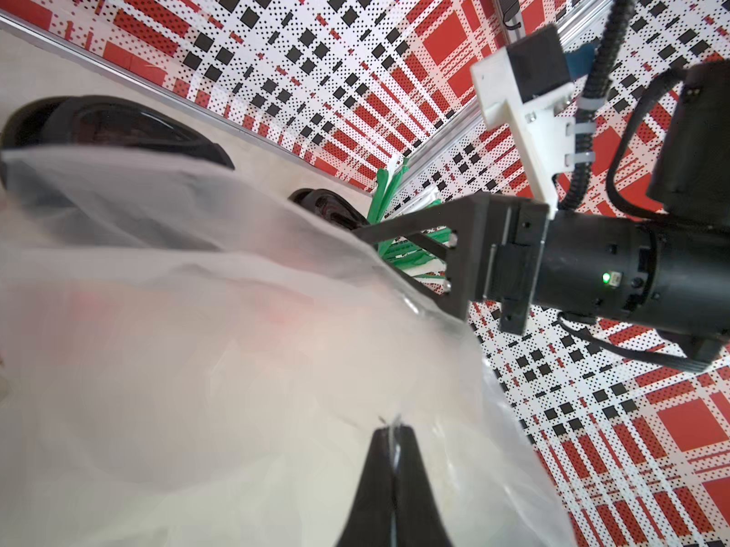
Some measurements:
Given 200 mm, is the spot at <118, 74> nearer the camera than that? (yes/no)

No.

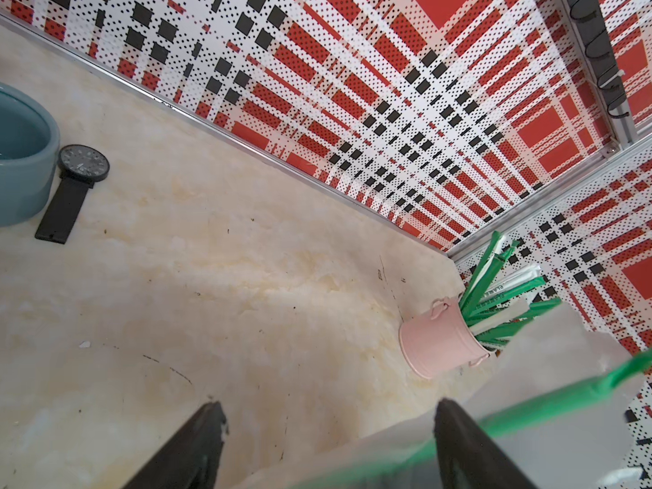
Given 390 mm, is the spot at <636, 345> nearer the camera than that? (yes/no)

No.

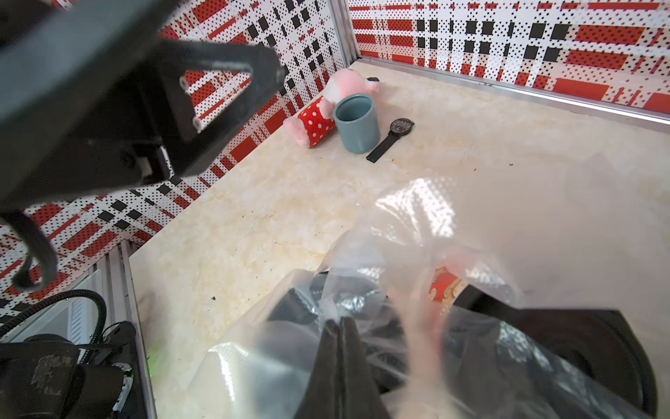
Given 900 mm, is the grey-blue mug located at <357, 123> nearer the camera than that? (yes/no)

Yes.

